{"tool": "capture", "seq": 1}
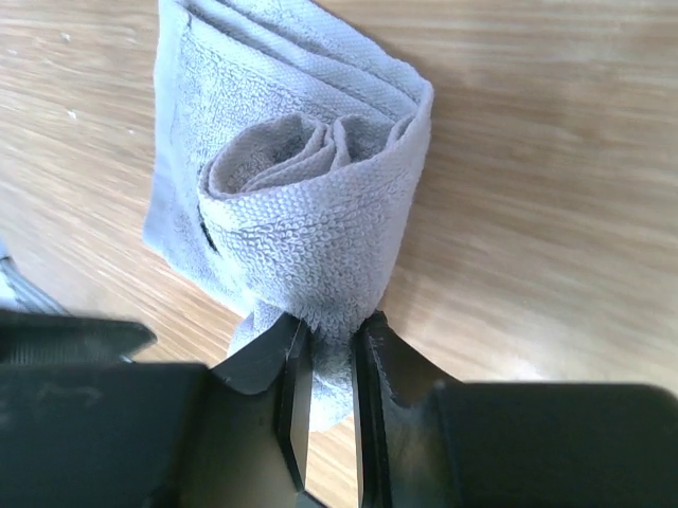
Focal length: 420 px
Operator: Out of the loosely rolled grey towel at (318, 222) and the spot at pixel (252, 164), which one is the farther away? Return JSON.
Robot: {"estimate": "spot at pixel (252, 164)"}
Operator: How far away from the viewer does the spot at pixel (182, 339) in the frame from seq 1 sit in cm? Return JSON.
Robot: {"estimate_cm": 32.9}
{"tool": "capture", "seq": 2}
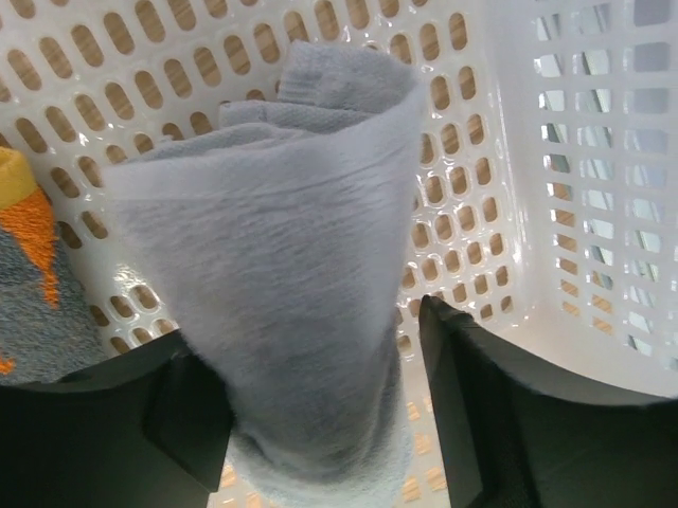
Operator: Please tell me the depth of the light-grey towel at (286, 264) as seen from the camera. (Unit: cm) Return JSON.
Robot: {"estimate_cm": 8.7}
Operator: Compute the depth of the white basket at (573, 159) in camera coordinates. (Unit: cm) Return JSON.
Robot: {"estimate_cm": 13.6}
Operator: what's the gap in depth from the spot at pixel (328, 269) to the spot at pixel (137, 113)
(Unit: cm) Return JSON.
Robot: {"estimate_cm": 3.8}
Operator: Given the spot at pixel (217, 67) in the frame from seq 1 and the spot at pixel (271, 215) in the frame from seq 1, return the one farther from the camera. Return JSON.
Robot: {"estimate": "spot at pixel (217, 67) in the frame from seq 1"}
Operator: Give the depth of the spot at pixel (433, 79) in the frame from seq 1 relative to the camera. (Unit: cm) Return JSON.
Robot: {"estimate_cm": 12.2}
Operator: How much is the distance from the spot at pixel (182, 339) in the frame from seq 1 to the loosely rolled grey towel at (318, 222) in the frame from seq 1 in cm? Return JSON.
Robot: {"estimate_cm": 27.1}
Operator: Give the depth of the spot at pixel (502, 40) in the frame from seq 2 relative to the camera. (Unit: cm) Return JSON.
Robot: {"estimate_cm": 13.4}
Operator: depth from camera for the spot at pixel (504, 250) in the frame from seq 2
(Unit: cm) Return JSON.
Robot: {"estimate_cm": 17.0}
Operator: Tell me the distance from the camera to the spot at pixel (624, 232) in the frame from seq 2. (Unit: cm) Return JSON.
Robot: {"estimate_cm": 13.0}
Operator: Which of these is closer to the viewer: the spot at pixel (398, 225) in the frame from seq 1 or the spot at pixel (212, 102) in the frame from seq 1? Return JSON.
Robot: {"estimate": "spot at pixel (398, 225) in the frame from seq 1"}
